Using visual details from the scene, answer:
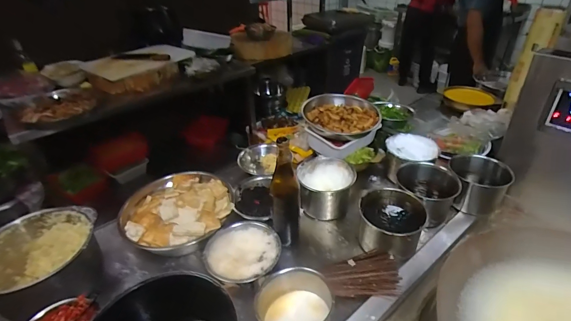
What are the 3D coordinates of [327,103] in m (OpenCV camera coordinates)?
(0.135, -0.186, 1.041)

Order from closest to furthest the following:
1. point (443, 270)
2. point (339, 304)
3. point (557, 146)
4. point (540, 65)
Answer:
point (443, 270)
point (339, 304)
point (540, 65)
point (557, 146)

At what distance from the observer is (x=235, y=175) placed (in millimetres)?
1023

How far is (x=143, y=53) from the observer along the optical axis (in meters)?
1.508

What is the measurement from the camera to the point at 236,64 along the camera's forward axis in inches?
73.06

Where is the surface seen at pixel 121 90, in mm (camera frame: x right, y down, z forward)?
(-699, -299, 1396)

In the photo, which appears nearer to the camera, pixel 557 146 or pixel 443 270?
pixel 443 270

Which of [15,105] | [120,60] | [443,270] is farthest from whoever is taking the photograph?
[120,60]

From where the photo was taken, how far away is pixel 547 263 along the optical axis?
619mm

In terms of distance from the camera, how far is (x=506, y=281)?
598 mm

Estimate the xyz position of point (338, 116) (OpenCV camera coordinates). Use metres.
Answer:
(0.167, -0.140, 1.016)

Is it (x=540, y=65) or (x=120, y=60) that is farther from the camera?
(x=120, y=60)

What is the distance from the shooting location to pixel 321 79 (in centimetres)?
240.6

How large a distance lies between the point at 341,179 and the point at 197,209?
384 mm

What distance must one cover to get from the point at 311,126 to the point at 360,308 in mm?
516

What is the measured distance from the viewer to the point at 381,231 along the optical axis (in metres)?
0.717

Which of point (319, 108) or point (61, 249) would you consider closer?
point (61, 249)

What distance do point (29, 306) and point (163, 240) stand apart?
236mm

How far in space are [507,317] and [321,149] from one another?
0.582 metres

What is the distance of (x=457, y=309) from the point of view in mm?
566

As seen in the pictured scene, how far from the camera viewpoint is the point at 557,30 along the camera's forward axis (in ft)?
3.323

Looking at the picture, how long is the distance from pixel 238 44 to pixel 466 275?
1.611 m

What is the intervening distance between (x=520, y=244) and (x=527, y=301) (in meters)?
0.110
